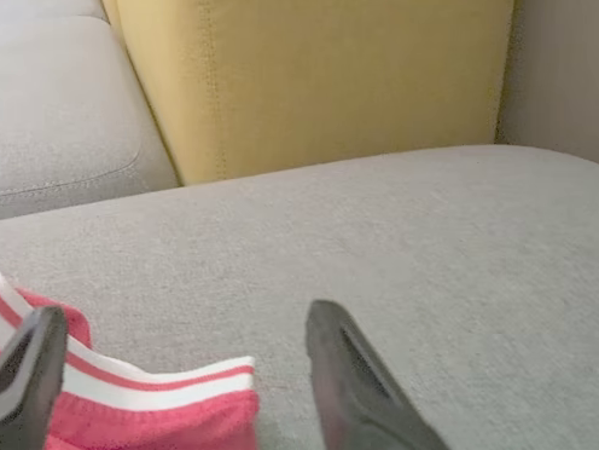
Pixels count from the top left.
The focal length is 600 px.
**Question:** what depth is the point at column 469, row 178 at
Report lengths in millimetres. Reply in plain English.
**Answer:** The point at column 469, row 178 sits about 434 mm away.

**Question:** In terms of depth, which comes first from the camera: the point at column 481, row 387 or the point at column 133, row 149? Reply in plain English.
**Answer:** The point at column 481, row 387 is closer to the camera.

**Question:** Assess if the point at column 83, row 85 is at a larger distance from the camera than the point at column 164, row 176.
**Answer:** Yep.

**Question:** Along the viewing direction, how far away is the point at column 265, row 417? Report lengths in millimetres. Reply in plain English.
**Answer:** Depth: 225 mm.

